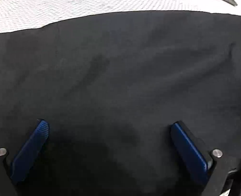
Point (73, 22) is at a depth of 19.7 cm.
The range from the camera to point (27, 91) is 13.6 cm.
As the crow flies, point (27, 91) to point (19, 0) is 38.1 cm.
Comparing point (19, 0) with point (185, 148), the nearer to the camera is point (185, 148).
